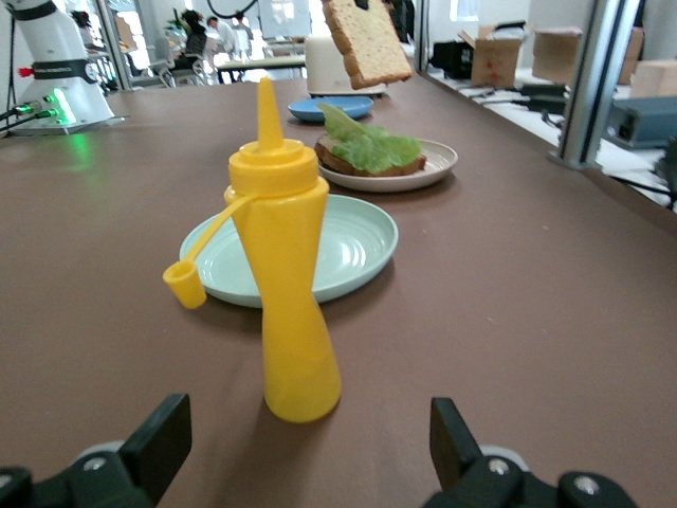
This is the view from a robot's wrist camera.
Camera distance of the spot at (436, 354)? Answer in inches. No need to be exact.
Answer: about 11 inches
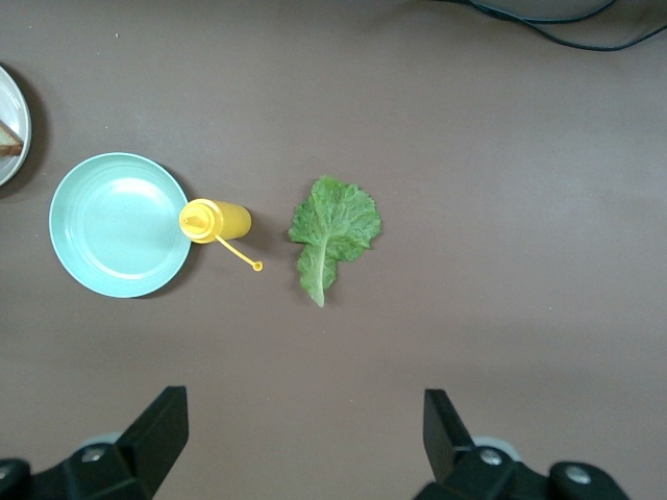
Camera distance of the spot at (27, 67)? Answer in inches. No need to be exact.
Answer: about 22 inches
